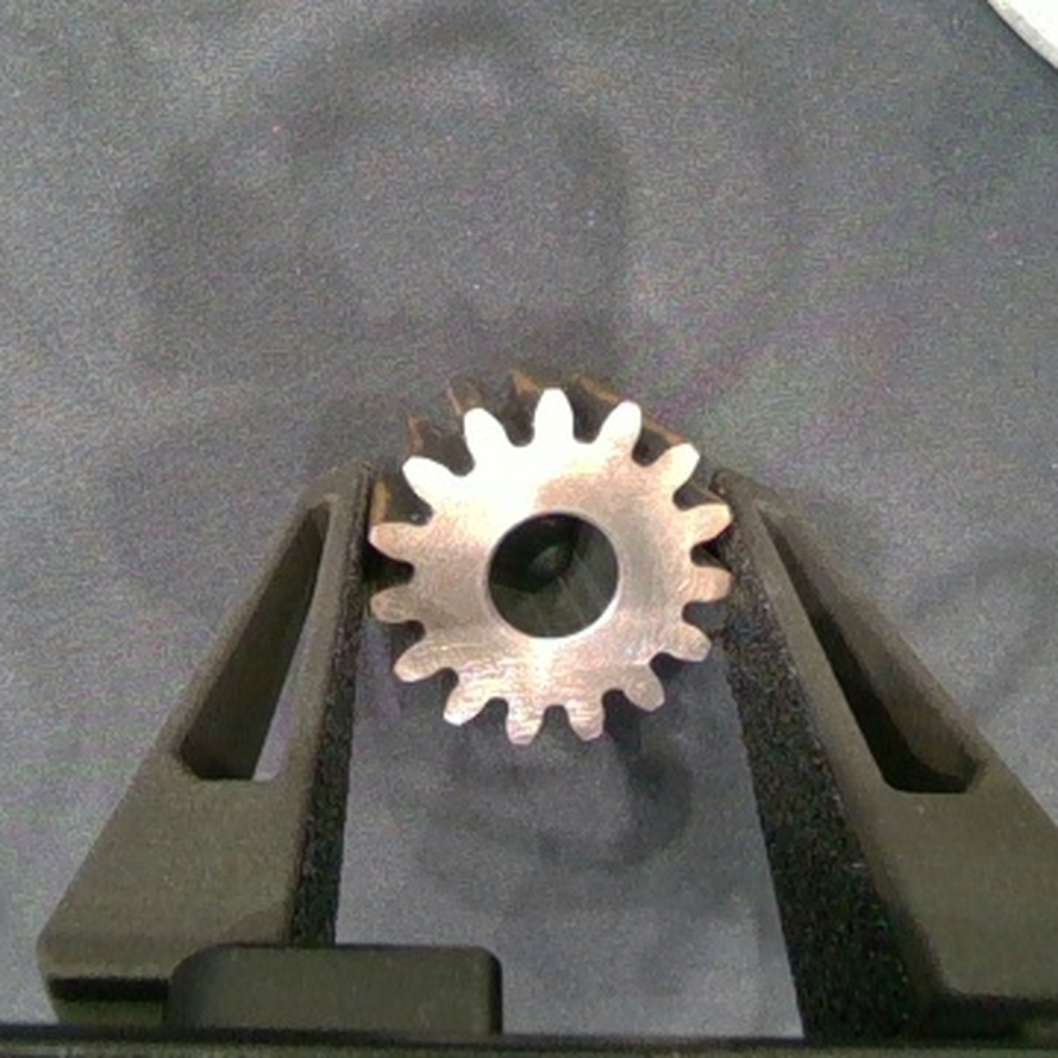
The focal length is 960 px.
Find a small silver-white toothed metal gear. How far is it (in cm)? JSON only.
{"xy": [556, 480], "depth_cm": 11.2}
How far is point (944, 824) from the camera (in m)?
0.074
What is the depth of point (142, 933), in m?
0.066
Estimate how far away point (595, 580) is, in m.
0.120
